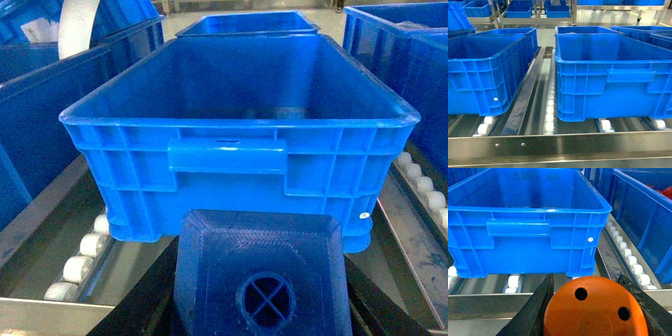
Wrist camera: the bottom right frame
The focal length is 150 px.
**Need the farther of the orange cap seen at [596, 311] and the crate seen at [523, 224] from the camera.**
Probably the crate.

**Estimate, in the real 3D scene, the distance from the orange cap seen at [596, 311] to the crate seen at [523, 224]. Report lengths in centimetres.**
That's roughly 21.0 centimetres.

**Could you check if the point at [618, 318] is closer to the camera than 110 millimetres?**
Yes.

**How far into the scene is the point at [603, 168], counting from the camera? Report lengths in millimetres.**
Its depth is about 682 millimetres.

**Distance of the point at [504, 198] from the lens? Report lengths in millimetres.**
About 638 millimetres.

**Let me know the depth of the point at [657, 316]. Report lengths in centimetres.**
Around 6.2 centimetres.

